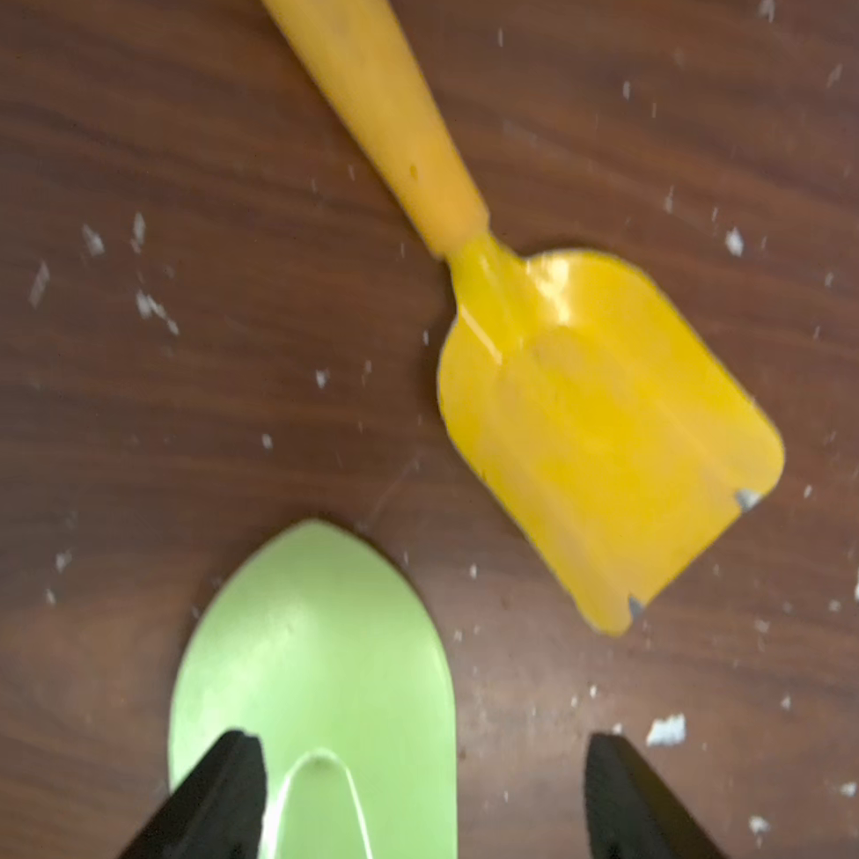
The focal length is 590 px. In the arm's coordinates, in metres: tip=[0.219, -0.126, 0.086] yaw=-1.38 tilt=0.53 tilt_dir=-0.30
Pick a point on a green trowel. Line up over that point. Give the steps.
Green trowel: at (311, 687)
Spot straight below the gripper: (353, 606)
Gap right in the picture ≈ -0.011 m
Gap up in the picture ≈ -0.020 m
Picture right, in the arm's axes = (cos(yaw), sin(yaw)) = (cos(-1.38), sin(-1.38)) = (0.190, -0.982)
Picture up, in the arm's axes = (-sin(yaw), cos(yaw)) = (0.982, 0.190)
Move = gap right · picture right + gap up · picture up = -0.011 · (0.190, -0.982) + (-0.020) · (0.982, 0.190) = (-0.022, 0.007) m
New position = tip + move = (0.219, -0.126) + (-0.022, 0.007) = (0.197, -0.119) m
Length of the move = √((-0.022)² + 0.007²) = 0.023 m
Lined up before the move (within 0.02 m)? 0.023 ≥ 0.02, so no
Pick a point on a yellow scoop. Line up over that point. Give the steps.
Yellow scoop: at (594, 421)
Spot straight below the gripper: (353, 606)
Gap right in the picture ≈ 0.069 m
Gap up in the picture ≈ 0.045 m
Picture right, in the arm's axes = (cos(yaw), sin(yaw)) = (cos(-1.38), sin(-1.38)) = (0.190, -0.982)
Picture up, in the arm's axes = (-sin(yaw), cos(yaw)) = (0.982, 0.190)
Move = gap right · picture right + gap up · picture up = 0.069 · (0.190, -0.982) + 0.045 · (0.982, 0.190) = (0.057, -0.059) m
New position = tip + move = (0.219, -0.126) + (0.057, -0.059) = (0.276, -0.185) m
Length of the move = √(0.057² + (-0.059)²) = 0.082 m
Lined up before the move (within 0.02 m)? 0.082 ≥ 0.02, so no
